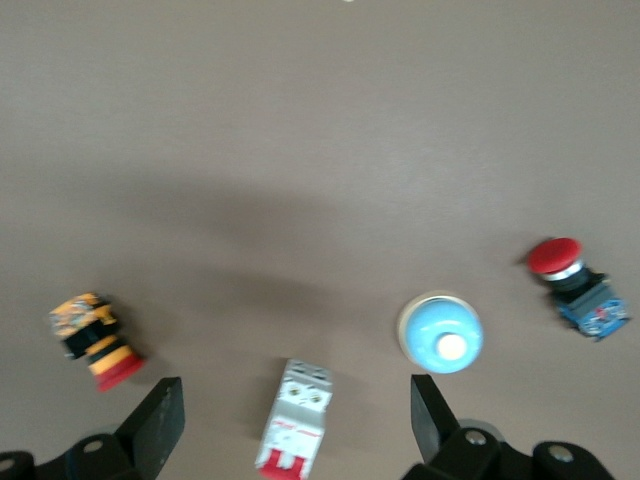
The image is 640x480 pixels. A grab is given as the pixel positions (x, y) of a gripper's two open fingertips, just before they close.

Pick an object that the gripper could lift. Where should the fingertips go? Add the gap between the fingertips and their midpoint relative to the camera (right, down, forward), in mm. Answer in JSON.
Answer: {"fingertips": [[395, 361], [481, 301]], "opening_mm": 85, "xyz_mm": [93, 73, 312]}

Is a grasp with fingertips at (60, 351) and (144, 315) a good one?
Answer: Yes

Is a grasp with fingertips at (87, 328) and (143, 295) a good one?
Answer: No

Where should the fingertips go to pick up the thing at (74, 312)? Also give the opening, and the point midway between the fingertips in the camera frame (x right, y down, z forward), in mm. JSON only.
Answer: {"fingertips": [[65, 359], [142, 309]], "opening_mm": 84, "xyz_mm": [-184, 79, 324]}

